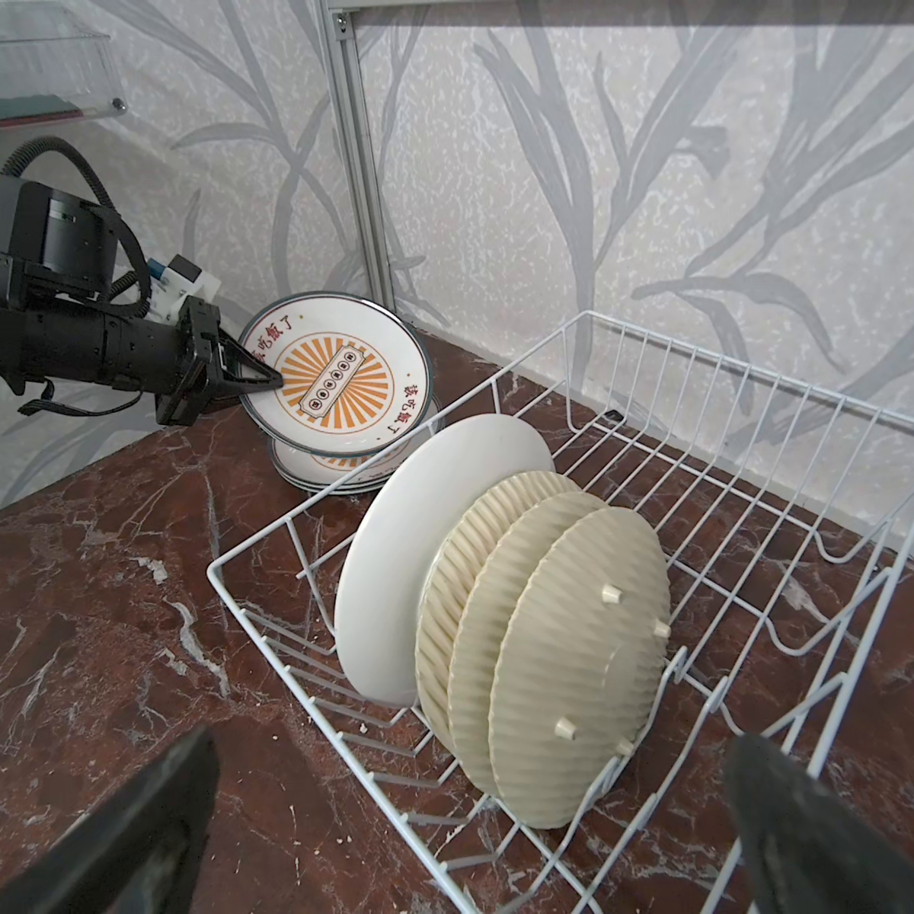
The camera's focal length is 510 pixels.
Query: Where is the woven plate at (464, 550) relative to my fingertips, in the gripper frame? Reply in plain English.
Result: In the end effector's own frame, reaching the woven plate at (464, 550) takes a move of 0.3 cm to the left, 8.1 cm down and 17.1 cm forward.
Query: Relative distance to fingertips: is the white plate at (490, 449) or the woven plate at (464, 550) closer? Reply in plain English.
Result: That would be the woven plate.
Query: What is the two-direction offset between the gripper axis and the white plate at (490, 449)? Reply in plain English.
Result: It's 1.3 cm to the right and 5.0 cm down in the gripper's frame.
